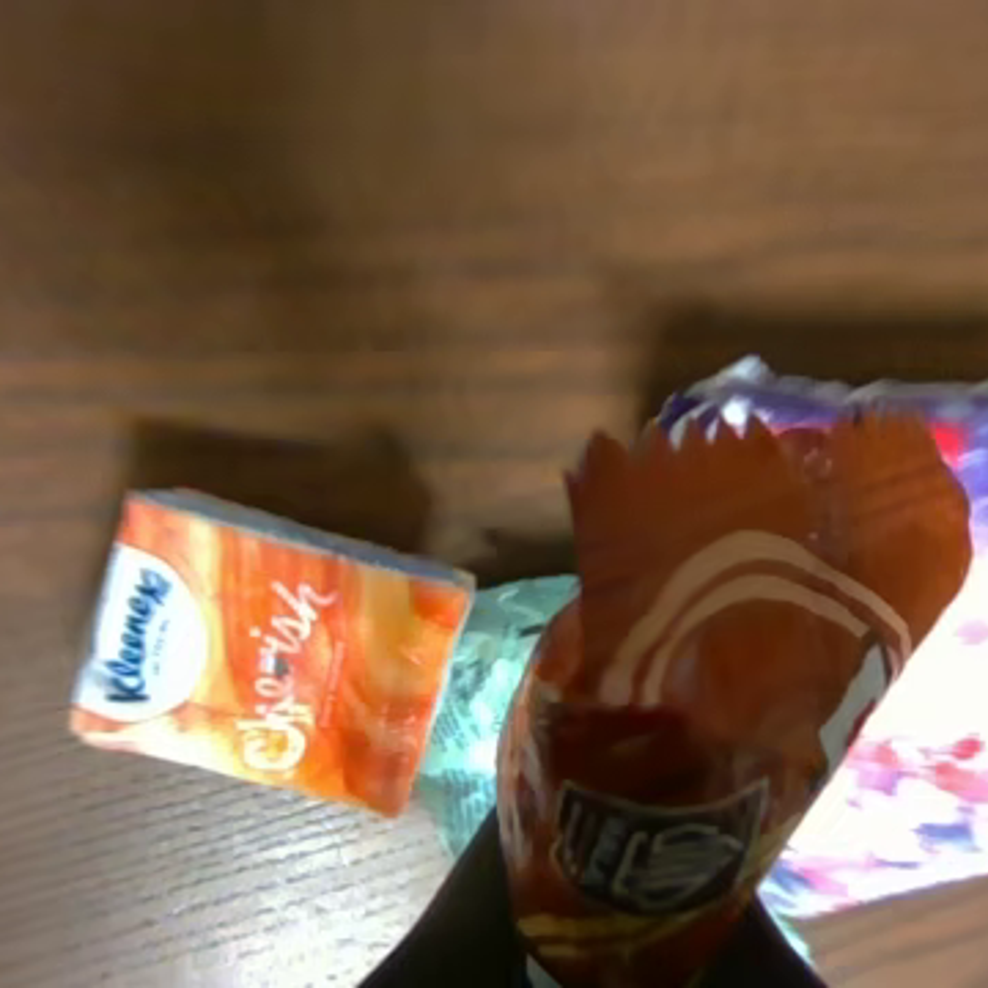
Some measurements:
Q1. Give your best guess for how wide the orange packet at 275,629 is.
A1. Around 2.7 inches

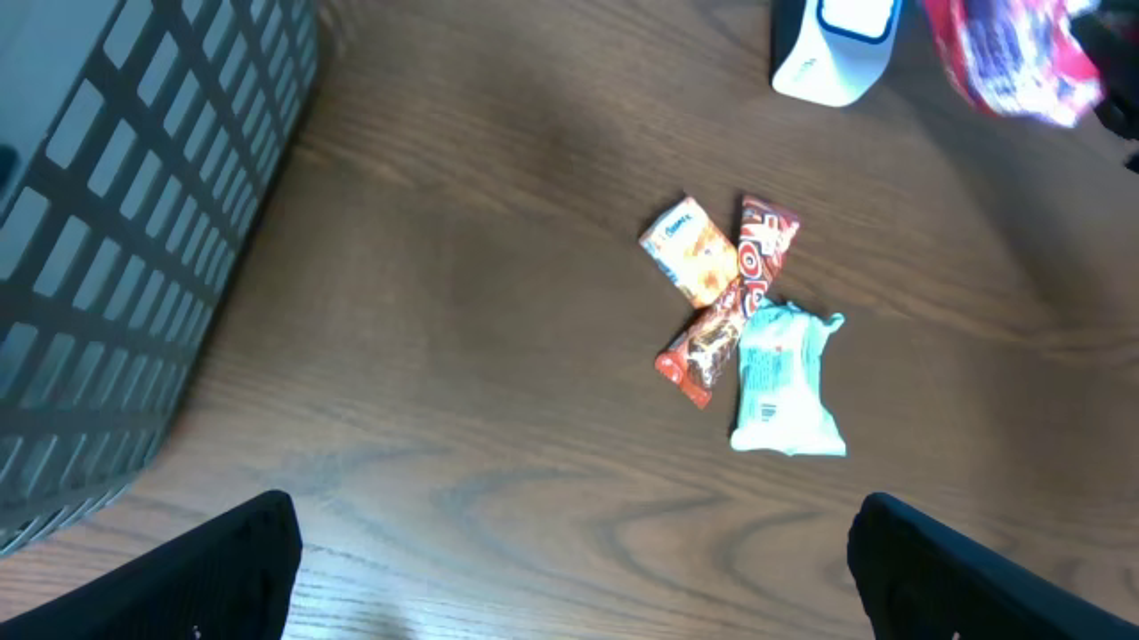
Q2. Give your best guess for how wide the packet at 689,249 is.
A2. Around 2.1 inches

